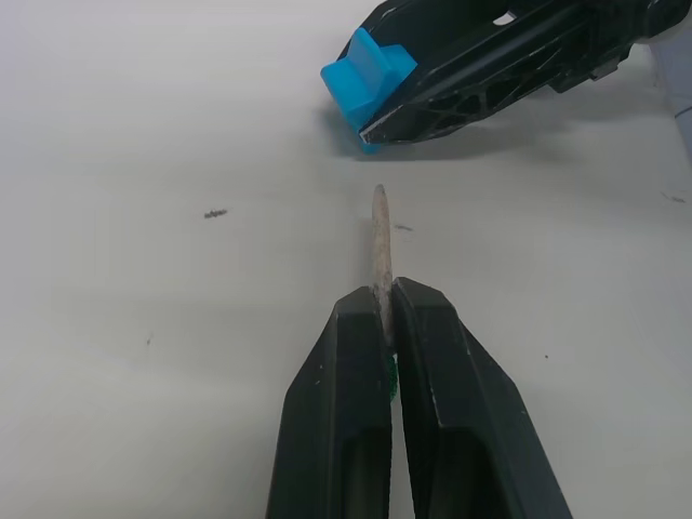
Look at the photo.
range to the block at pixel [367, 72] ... 5.4 inches
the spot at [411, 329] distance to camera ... 2.9 inches
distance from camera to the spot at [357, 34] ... 5.6 inches
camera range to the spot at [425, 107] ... 5.1 inches
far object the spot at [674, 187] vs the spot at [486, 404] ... The spot at [674, 187]
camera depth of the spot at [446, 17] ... 5.5 inches
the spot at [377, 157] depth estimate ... 6.0 inches
